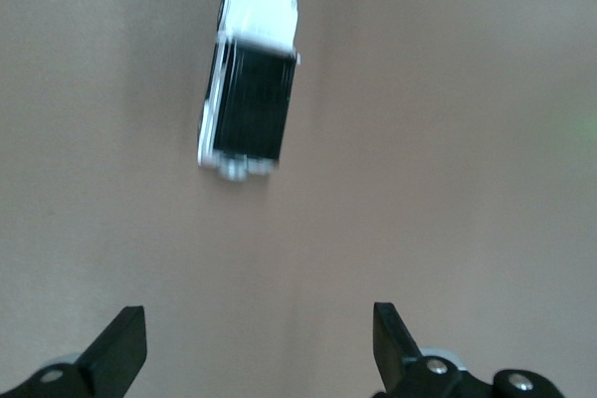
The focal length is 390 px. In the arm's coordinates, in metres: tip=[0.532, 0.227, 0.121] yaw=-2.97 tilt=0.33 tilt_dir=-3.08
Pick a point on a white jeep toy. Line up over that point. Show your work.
White jeep toy: at (251, 88)
Going straight down, the gripper lands at: (216, 232)
Offset right in the image ≈ 0.018 m
Offset up in the image ≈ 0.100 m
Image right, in the arm's axes = (cos(yaw), sin(yaw)) = (cos(-2.97), sin(-2.97)) = (-0.985, -0.171)
Image up, in the arm's axes = (-sin(yaw), cos(yaw)) = (0.171, -0.985)
Move = offset right × image right + offset up × image up = 0.018 × (-0.985, -0.171) + 0.100 × (0.171, -0.985) = (-0.001, -0.102) m
New position = tip + move = (0.532, 0.227) + (-0.001, -0.102) = (0.531, 0.125) m
Distance to move = √((-0.001)² + (-0.102)²) = 0.102 m
Lined up to begin with (within 0.02 m)? 0.102 ≥ 0.02, so no
